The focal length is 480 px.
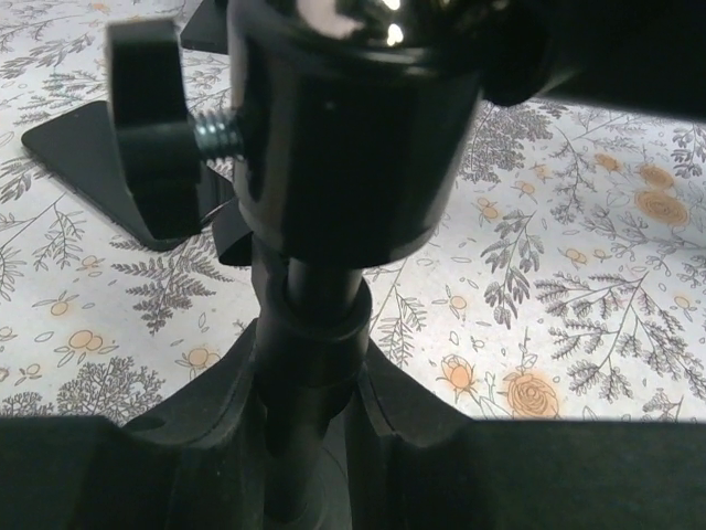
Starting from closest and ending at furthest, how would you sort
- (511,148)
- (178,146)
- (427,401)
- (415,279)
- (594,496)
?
1. (594,496)
2. (178,146)
3. (427,401)
4. (415,279)
5. (511,148)

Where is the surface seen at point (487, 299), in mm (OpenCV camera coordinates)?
(79, 21, 289)

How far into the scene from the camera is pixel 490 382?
0.827ft

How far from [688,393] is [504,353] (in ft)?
0.333

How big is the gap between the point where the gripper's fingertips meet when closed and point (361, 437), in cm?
6.4

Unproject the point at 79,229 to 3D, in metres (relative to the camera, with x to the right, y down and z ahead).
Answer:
(-0.165, -0.022, 0.273)

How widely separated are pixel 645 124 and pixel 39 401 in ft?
1.721

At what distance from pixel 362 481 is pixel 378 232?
0.049 m

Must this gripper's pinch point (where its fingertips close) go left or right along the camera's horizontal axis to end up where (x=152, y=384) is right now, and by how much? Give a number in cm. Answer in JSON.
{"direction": "left", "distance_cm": 8.2}

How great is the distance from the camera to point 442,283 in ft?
0.958

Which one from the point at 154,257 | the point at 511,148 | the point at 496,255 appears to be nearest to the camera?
the point at 154,257

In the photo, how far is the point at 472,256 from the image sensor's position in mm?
310

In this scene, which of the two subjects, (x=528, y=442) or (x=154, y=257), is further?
(x=154, y=257)

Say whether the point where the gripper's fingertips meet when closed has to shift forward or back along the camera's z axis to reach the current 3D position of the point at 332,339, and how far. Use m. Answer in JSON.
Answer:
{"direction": "back", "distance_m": 0.059}

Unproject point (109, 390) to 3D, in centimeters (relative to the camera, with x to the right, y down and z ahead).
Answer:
(-11.4, 5.9, 21.3)

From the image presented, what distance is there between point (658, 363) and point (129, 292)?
29.8 cm

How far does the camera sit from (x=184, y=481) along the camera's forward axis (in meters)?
0.048

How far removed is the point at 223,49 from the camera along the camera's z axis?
43.0cm

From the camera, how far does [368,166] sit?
6.2 centimetres

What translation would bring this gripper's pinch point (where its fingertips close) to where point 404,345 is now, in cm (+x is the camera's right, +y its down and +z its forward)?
(4.1, 2.3, 10.9)

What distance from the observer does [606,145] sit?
427mm

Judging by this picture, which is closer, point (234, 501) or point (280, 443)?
point (234, 501)

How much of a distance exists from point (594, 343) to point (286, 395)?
23.6 cm

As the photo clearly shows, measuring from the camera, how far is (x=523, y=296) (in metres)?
0.296

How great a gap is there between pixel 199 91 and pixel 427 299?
0.855ft

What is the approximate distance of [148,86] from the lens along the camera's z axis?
5.7 cm

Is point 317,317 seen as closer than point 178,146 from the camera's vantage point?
No
